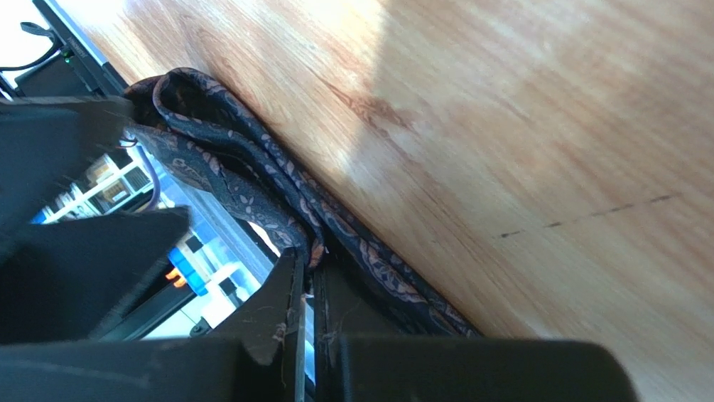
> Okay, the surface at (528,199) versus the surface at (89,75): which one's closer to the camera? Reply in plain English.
Of the two, the surface at (528,199) and the surface at (89,75), the one nearest the camera is the surface at (528,199).
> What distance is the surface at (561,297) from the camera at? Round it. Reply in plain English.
Seen from the camera, the surface at (561,297) lies at a depth of 8cm.
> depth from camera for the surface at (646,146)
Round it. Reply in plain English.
Seen from the camera, the surface at (646,146) lies at a depth of 5cm.
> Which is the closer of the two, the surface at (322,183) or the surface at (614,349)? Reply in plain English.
In this photo, of the surface at (322,183) and the surface at (614,349), the one closer to the camera is the surface at (614,349).
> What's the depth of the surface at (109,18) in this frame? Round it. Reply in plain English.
The distance from the camera to the surface at (109,18) is 24cm.
